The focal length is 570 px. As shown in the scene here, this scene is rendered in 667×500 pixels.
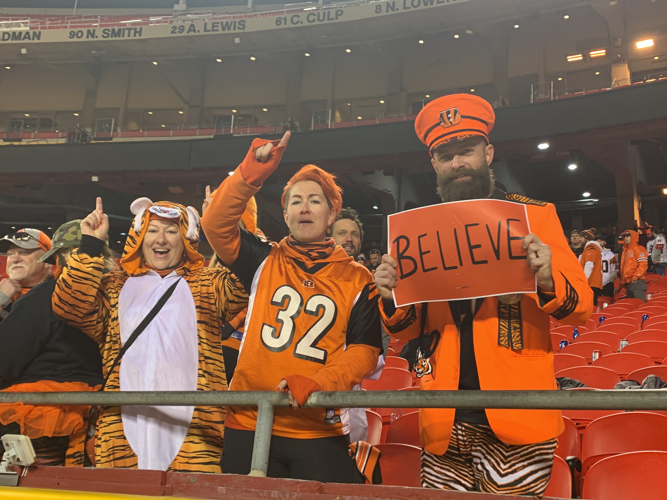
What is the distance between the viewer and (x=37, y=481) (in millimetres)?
1715

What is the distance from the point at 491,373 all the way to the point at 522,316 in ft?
0.65

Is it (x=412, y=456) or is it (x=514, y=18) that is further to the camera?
(x=514, y=18)

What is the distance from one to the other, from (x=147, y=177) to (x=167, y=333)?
13.4 m

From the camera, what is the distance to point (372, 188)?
14630 mm

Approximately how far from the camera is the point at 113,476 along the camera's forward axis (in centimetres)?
165

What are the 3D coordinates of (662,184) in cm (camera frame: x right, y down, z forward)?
(959, -191, 1606)

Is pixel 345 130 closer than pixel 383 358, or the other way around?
pixel 383 358

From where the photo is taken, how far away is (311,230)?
7.24ft

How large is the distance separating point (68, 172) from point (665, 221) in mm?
17169

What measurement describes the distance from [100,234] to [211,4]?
2006 cm

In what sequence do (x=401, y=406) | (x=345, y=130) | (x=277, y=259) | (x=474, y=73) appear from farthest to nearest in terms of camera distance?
(x=474, y=73) → (x=345, y=130) → (x=277, y=259) → (x=401, y=406)

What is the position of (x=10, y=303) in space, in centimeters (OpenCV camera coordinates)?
(-144, 24, 263)

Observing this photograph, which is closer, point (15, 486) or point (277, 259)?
point (15, 486)

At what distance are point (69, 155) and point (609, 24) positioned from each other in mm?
14674

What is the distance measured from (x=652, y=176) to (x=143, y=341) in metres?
17.9

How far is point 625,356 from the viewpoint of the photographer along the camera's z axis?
3.95m

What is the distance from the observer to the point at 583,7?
15225mm

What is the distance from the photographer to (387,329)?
5.87 ft

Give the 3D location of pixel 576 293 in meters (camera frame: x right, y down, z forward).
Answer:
(0.67, 0.12, 1.54)

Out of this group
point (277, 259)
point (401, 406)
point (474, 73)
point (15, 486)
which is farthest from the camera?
point (474, 73)

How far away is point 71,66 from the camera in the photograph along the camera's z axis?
19.2 m

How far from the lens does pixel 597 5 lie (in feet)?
46.5
